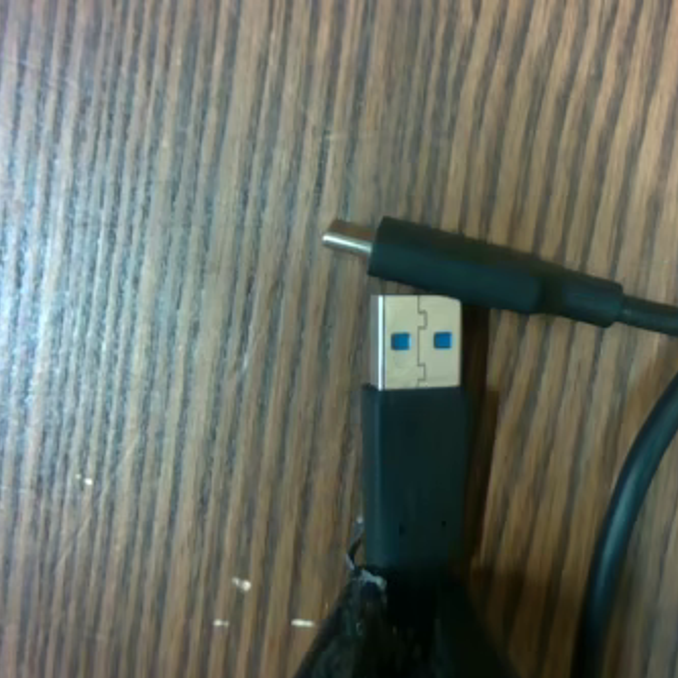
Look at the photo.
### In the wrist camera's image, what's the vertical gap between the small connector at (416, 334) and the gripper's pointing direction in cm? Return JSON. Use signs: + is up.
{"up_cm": 3.7}

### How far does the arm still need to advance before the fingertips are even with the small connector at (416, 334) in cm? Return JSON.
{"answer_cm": 1.3}

